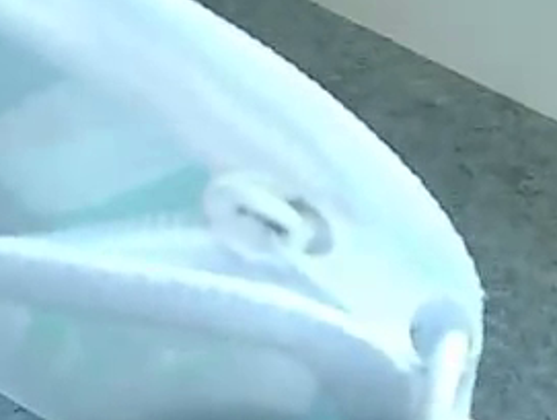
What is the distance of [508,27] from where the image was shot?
18.69 inches

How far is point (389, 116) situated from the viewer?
460 millimetres

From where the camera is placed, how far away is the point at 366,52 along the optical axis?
1.666 feet

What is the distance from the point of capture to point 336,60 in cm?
49.9

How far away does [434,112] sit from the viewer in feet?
1.532

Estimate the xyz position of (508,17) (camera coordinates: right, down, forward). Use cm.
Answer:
(11.8, -9.9, 47.3)

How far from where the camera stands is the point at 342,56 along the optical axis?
0.501 meters

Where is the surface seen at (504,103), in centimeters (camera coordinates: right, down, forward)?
(11.7, -5.6, 47.9)

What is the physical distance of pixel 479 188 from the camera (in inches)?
16.43

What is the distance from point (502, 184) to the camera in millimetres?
422

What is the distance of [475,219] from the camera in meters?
0.398
